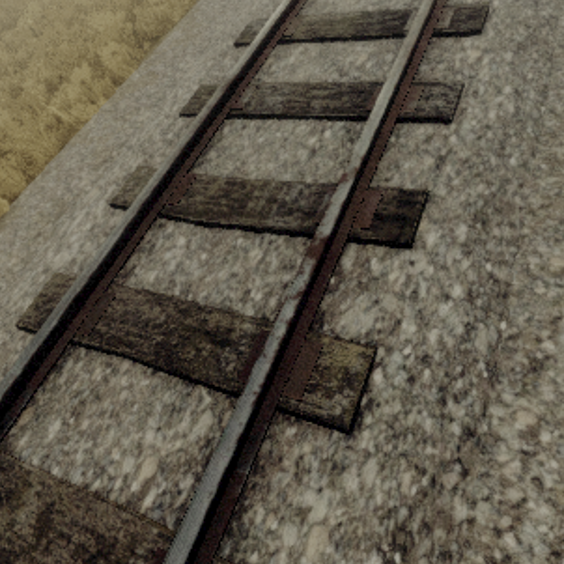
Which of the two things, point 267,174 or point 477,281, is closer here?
point 477,281

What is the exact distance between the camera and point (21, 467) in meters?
3.51

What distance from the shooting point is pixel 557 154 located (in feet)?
13.8

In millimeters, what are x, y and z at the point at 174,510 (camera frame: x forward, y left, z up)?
(3211, 553, -1102)

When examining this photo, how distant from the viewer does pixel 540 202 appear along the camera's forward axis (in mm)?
3995

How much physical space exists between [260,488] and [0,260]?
324cm

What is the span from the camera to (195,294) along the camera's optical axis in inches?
160

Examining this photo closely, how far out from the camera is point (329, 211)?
3.88 metres

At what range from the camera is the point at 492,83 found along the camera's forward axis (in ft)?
15.2

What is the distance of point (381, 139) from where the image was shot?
442 centimetres

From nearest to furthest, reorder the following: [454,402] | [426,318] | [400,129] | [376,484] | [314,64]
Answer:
[376,484]
[454,402]
[426,318]
[400,129]
[314,64]

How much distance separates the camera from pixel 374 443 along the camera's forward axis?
316 cm

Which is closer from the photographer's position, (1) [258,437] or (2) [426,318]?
(1) [258,437]

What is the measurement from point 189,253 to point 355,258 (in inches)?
47.6

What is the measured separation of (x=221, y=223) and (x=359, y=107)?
1525mm

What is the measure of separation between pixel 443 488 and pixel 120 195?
3.21 m

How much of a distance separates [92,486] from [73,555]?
0.35m

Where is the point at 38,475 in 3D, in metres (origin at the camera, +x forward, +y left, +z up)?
(3.45, 1.36, -1.04)

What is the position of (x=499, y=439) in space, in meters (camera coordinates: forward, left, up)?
(3.19, -1.03, -0.72)

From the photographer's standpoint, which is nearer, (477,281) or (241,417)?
(241,417)

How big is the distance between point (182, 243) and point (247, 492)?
1.86 metres

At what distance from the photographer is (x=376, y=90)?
4839 mm

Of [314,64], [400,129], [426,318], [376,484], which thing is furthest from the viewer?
[314,64]
